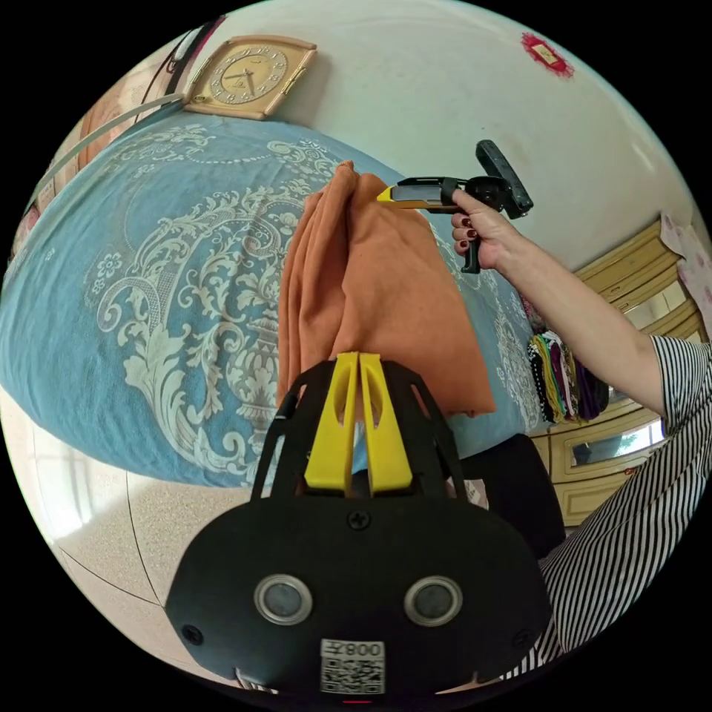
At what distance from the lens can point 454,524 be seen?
44 mm

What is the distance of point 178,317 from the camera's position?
8.19 inches

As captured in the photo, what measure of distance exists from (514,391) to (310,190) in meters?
0.959

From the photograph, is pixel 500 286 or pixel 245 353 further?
pixel 500 286

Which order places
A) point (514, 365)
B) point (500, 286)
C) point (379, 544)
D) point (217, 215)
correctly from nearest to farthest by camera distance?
1. point (379, 544)
2. point (217, 215)
3. point (514, 365)
4. point (500, 286)

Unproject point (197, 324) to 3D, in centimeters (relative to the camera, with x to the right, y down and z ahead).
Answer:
(-21.1, -5.1, 22.3)

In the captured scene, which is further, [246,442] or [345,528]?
[246,442]

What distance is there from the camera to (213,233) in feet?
0.874

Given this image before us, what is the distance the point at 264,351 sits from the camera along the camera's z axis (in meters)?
0.265

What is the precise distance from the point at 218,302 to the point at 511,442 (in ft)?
2.871

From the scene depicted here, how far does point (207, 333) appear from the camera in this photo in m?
0.227

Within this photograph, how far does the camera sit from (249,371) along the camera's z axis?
245mm

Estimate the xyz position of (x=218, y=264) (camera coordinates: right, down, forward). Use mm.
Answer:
(-219, -155, 262)

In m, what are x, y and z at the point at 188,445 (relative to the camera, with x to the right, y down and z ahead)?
(-0.193, 0.093, 0.179)

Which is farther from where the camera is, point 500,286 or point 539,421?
point 500,286

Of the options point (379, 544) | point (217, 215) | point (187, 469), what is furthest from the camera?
point (217, 215)

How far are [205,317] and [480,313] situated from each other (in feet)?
2.709

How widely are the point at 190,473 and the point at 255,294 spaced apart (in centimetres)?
26.1

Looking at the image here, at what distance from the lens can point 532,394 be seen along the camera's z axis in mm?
814

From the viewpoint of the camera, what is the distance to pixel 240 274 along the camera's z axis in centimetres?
27.6

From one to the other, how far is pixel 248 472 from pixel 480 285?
3.470ft

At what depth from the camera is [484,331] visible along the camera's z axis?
0.665 meters

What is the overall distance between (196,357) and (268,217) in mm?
319
